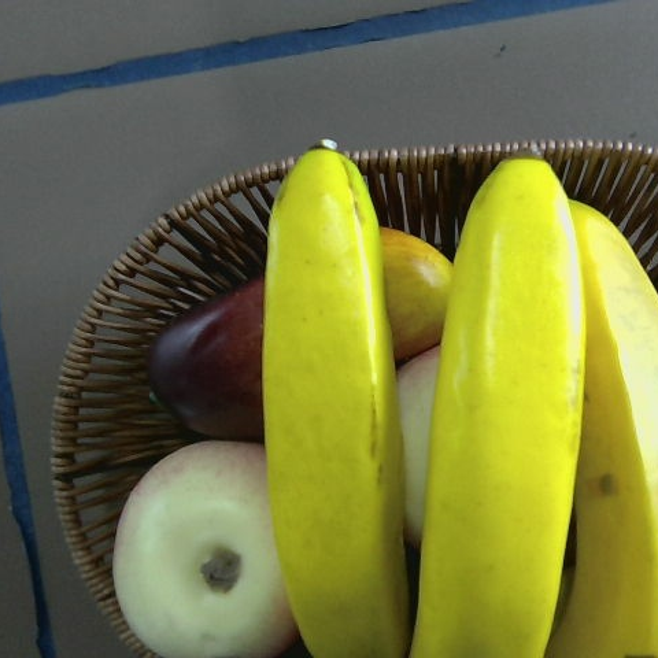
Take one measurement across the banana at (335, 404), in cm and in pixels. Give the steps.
Real size ≈ 3.8 cm
Edge pixels: (265, 410), (396, 399)
Apparent size = √((396 - 265)² + (410 - 399)²) = 131 px
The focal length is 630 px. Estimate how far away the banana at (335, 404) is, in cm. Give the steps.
Depth = focal length × real size / apparent size = 630 × 3.8 / 131 = 18.3 cm
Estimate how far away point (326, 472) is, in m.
0.178
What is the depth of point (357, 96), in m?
0.271
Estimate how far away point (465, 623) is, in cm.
16.7
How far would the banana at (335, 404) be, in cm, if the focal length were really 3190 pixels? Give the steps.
Depth = focal length × real size / apparent size = 3190 × 3.8 / 131 = 92.5 cm
